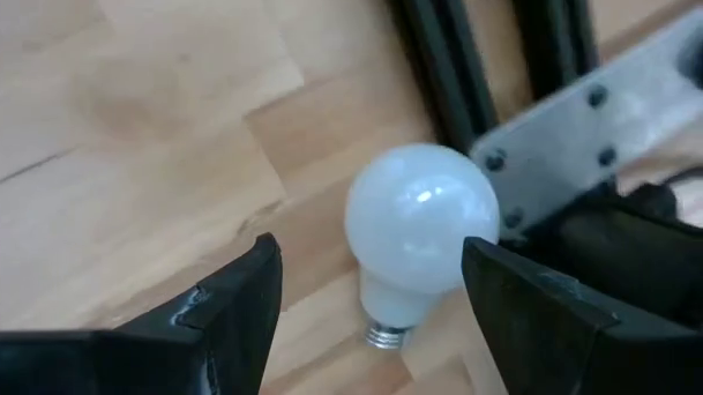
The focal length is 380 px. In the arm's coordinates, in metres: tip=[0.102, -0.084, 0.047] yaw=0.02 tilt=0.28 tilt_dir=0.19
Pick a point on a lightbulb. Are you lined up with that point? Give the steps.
Lightbulb: at (421, 203)
Spot straight below the gripper: (319, 183)
Error right in the picture: about 0.027 m
Error up in the picture: about 0.003 m
Picture right, in the arm's axes = (cos(yaw), sin(yaw)) = (cos(0.02), sin(0.02)) = (1.000, 0.020)
Picture up, in the arm's axes = (-sin(yaw), cos(yaw)) = (-0.020, 1.000)
Move = error right * picture right + error up * picture up = 0.027 * (1.000, 0.020) + 0.003 * (-0.020, 1.000) = (0.027, 0.004) m
Target = tip + move = (0.102, -0.084) + (0.027, 0.004) = (0.129, -0.080) m
Distance to move = sqrt(0.027^2 + 0.004^2) = 0.027 m
Lined up (within 0.02 m)? 0.027 >= 0.02, so no
